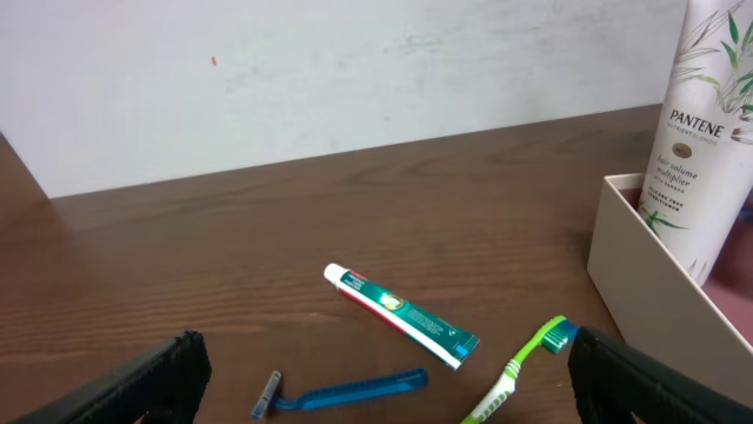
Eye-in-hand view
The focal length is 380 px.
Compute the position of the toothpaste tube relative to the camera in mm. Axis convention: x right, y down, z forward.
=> (50, 93, 275)
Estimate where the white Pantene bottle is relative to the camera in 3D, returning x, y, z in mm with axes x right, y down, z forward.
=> (180, -22, 212)
